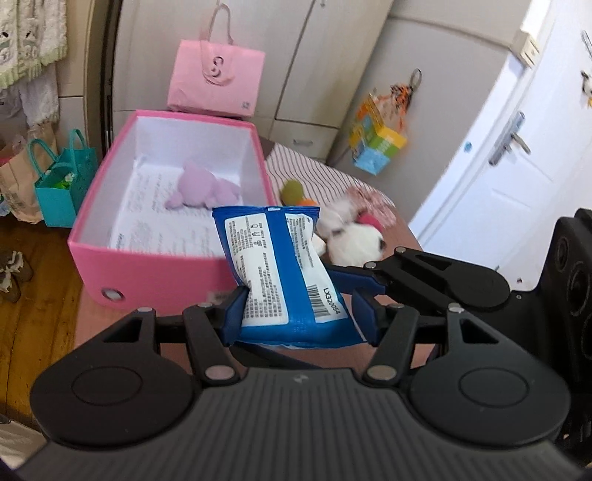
the pink box at (148, 274) further than 50 cm from cam
(Y/N)
N

How far is it from the lilac plush at (200, 185) over to the pink box at (148, 274)?
Approximately 20.9 cm

Now determine: the blue pack at (281, 274) or the table at (93, 318), which is farther from the camera?
The table

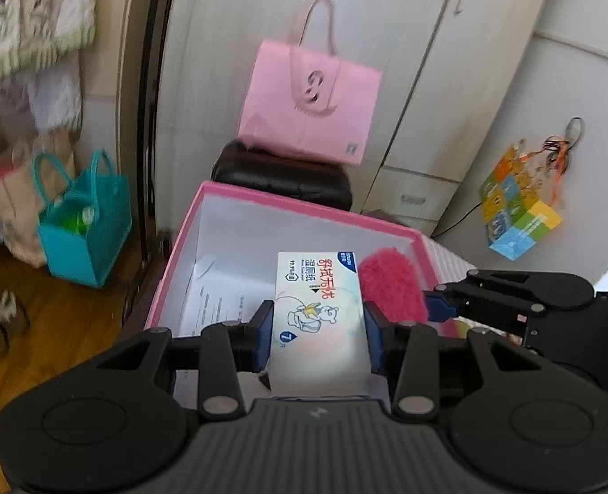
the pink box at (307, 214) further than 20 cm from cam
(Y/N)
Y

How far is it from the pink box at (307, 214) over to point (499, 141)?
Approximately 99.2 cm

Now determine: point (415, 401) or point (125, 11), which is farther from the camera?
Point (125, 11)

